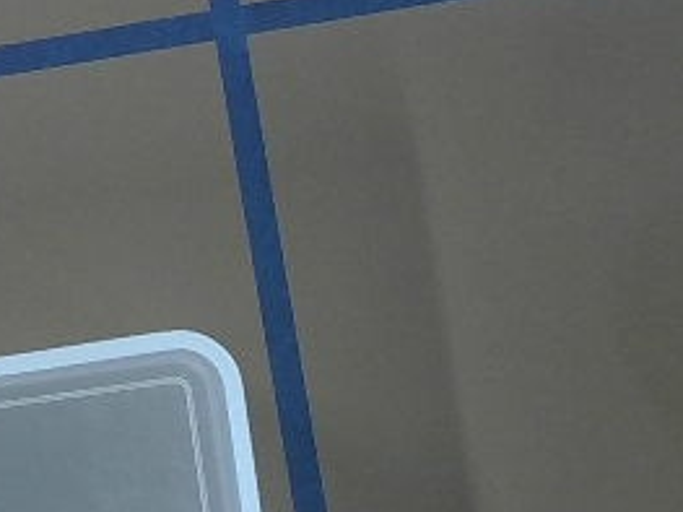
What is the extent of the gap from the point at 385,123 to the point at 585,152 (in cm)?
6.4

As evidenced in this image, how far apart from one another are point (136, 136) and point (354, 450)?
0.399ft

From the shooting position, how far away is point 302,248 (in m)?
0.389

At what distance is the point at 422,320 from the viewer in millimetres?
392

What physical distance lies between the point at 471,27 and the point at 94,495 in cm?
19.2

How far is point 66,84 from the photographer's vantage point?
0.383 meters

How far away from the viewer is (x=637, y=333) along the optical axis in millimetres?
399

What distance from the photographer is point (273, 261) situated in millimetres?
388

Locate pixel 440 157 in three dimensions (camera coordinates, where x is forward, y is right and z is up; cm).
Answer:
(39.5, 3.1, 3.2)

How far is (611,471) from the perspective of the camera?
1.299 feet

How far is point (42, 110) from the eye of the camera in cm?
38.2

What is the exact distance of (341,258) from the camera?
0.390 m

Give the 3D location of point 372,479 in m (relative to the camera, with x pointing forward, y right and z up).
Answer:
(0.388, 0.009, -0.070)

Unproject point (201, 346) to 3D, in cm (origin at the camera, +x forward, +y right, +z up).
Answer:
(28.2, -3.3, -2.1)

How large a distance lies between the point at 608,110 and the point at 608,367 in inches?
3.21

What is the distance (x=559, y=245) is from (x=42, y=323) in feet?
0.546

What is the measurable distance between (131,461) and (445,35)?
17.0 centimetres

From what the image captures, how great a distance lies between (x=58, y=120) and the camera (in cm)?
38.3
